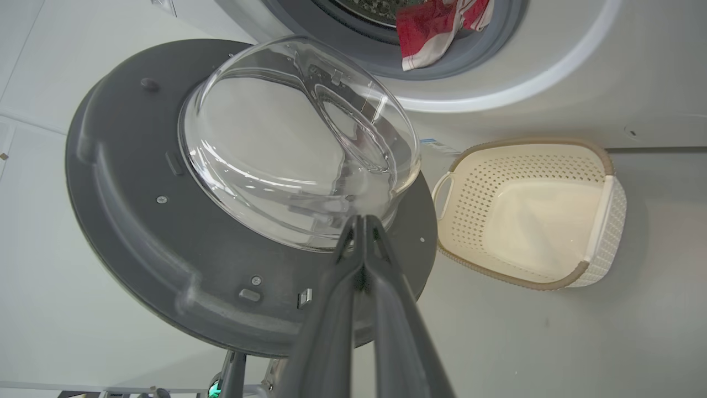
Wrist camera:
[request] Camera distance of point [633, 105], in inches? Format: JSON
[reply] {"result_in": 12.7}
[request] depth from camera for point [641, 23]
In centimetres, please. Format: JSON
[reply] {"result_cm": 22.8}
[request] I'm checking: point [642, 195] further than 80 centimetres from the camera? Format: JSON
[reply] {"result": false}
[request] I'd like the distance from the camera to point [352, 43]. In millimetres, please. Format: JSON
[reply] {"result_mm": 459}
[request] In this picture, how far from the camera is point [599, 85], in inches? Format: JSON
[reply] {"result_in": 12.4}
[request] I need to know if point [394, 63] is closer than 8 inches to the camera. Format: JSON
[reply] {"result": false}
